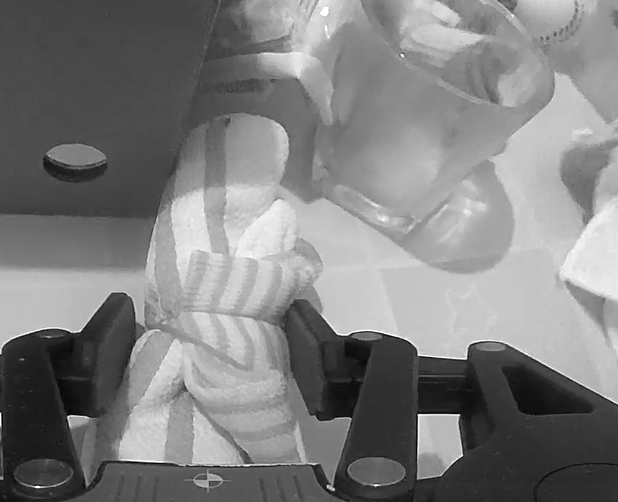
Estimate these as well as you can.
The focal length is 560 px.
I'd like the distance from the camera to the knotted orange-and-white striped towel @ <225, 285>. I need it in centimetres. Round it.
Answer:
12 centimetres
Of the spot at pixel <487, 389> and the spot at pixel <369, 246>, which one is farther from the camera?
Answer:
the spot at pixel <369, 246>
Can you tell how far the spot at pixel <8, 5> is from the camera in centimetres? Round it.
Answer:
10 centimetres
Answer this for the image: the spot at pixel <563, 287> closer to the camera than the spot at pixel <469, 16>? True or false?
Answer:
false
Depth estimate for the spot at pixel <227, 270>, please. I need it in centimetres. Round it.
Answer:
12 centimetres
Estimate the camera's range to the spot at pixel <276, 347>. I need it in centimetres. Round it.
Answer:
12 centimetres
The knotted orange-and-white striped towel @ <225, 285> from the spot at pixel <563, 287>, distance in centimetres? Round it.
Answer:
19 centimetres
